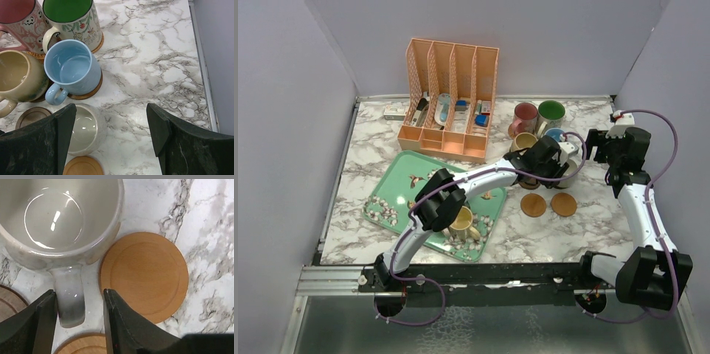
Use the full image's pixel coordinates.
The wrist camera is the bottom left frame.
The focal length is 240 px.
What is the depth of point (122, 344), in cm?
6.9
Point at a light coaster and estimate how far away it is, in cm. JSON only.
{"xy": [144, 276], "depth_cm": 23.0}
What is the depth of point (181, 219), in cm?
24.5
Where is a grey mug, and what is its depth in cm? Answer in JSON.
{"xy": [52, 193], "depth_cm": 21.3}
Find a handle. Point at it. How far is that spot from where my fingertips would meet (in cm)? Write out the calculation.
Where the fingertips would meet: pixel (80, 294), depth ≈ 14.9 cm
Handle: pixel (69, 305), depth ≈ 14.2 cm
Ahead = object depth − fingertip depth = 14.2 − 14.9 = -0.7 cm
Right of the fingertips ≈ -0.5 cm
Down from the fingertips ≈ 0.5 cm
Distance = √(ahead² + right² + down²) = √((-0.7)² + (-0.5)² + 0.5²) = 1.0 cm
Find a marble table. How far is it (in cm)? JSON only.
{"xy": [224, 187], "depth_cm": 25.5}
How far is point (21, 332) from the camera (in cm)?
8.0
